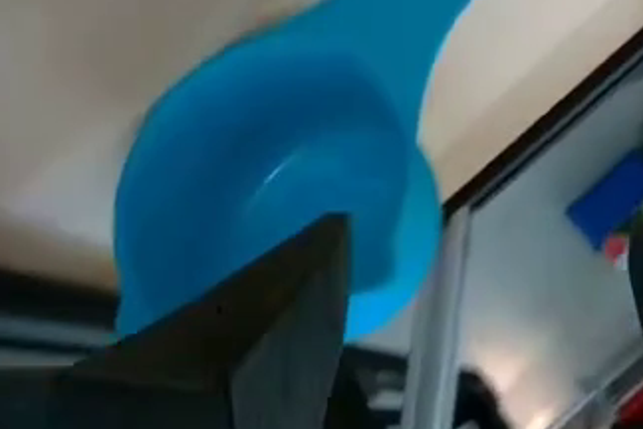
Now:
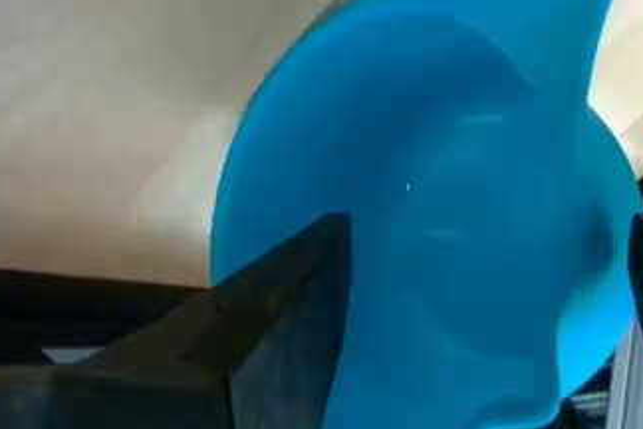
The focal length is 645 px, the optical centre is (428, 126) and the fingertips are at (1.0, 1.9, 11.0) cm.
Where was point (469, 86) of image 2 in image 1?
[335, 108]
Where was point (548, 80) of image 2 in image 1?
[400, 104]
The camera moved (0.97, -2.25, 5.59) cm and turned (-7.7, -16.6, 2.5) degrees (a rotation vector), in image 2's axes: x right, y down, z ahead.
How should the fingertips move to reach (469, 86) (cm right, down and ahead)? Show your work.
In image 1: (335, 108)
Lens distortion: small
Corrected for the turn = (335, 108) rotated by (7.7, 16.6, -2.5) degrees = (521, 20)
Parallax in y = 20 - 86 = -66 px
Pixels from centre = 20 - 126 = -106 px
Depth = (focal length * move down - pixels from centre * move ahead) / parallax = (645 * (-2.25) - (-106) * 5.59) / (-66) = (-1451.25 - (-592.54)) / (-66) = -858.71 / (-66) = 13.0 cm
Right of the camera = (x - centre x) * depth / focal length = (469 - 428) * 13.0 / 645 = 0.8 cm
Down from the camera = (y - centre y) * depth / focal length = (86 - 126) * 13.0 / 645 = -0.8 cm
From the fingertips = (right, down, depth) - fingertips = (0.8, -0.8, 13.0) - (1.0, 1.9, 11.0) = (-0.2, -2.7, 2.0) cm
Is that point where the fingertips would close? no
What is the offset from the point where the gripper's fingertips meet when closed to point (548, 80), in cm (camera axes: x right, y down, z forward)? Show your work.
In image 1: (400, 104)
Lens distortion: small
Corrected for the turn = (400, 104) rotated by (7.7, 16.6, -2.5) degrees = (588, 11)
Parallax in y = 11 - 80 = -69 px
Pixels from centre = 11 - 126 = -115 px
Depth = (focal length * move down - pixels from centre * move ahead) / parallax = (645 * (-2.25) - (-115) * 5.59) / (-69) = (-1451.25 - (-642.85)) / (-69) = -808.4 / (-69) = 11.7 cm
Right of the camera = (x - centre x) * depth / focal length = (548 - 428) * 11.7 / 645 = 2.2 cm
Down from the camera = (y - centre y) * depth / focal length = (80 - 126) * 11.7 / 645 = -0.8 cm
From the fingertips = (right, down, depth) - fingertips = (2.2, -0.8, 11.7) - (1.0, 1.9, 11.0) = (1.2, -2.7, 0.7) cm
Is that point where the fingertips would close? no
